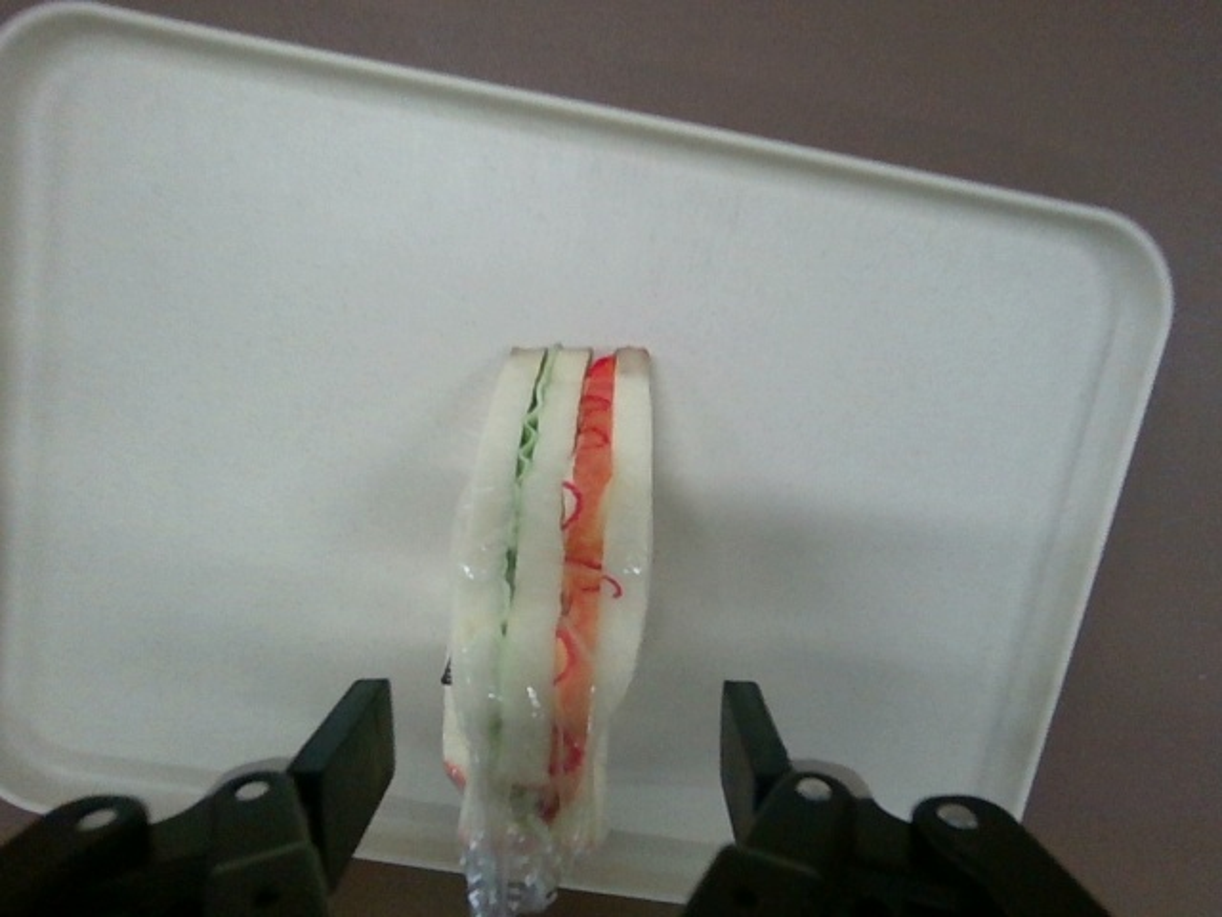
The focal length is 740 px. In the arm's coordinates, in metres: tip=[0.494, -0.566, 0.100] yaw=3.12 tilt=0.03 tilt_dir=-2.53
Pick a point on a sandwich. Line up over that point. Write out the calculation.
Sandwich: pixel (554, 595)
Going straight down, the gripper lands at: (563, 684)
Gap right in the picture ≈ -0.001 m
Gap up in the picture ≈ 0.019 m
Picture right, in the arm's axes = (cos(yaw), sin(yaw)) = (cos(3.12), sin(3.12)) = (-1.000, 0.022)
Picture up, in the arm's axes = (-sin(yaw), cos(yaw)) = (-0.022, -1.000)
Move = gap right * picture right + gap up * picture up = -0.001 * (-1.000, 0.022) + 0.019 * (-0.022, -1.000) = (0.001, -0.019) m
Goal = tip + move = (0.494, -0.566) + (0.001, -0.019) = (0.495, -0.585) m
Distance to move = sqrt(0.001^2 + (-0.019)^2) = 0.019 m
Lined up before the move (within 0.02 m)? 0.019 < 0.02, so yes
